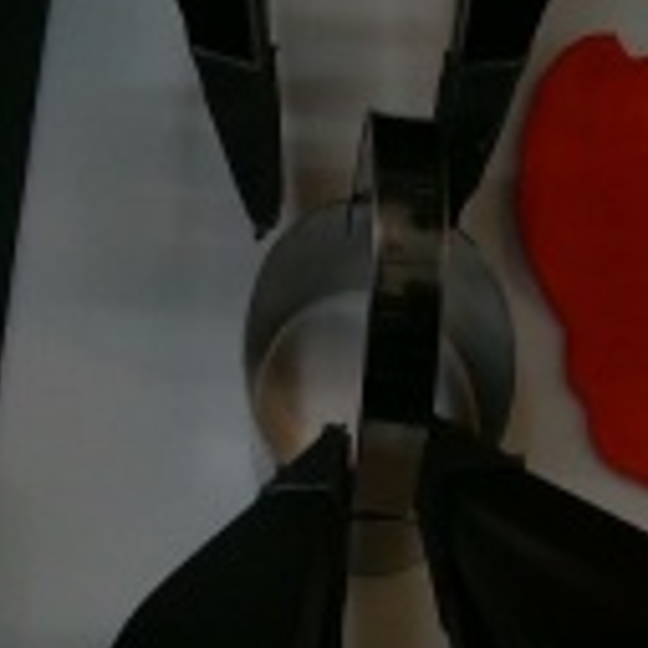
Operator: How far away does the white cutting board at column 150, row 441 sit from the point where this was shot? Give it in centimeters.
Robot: ~18.1 cm
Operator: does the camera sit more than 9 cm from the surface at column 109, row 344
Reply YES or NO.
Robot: YES
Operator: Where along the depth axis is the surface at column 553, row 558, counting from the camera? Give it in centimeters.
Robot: ~9.0 cm
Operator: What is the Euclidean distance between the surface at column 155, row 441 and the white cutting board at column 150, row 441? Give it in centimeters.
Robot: ~0.1 cm
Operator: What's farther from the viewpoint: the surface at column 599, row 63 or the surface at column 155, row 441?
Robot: The surface at column 599, row 63
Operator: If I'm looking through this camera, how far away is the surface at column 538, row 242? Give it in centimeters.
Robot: ~19.6 cm
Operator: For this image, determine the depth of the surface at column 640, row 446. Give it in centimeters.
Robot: ~18.1 cm
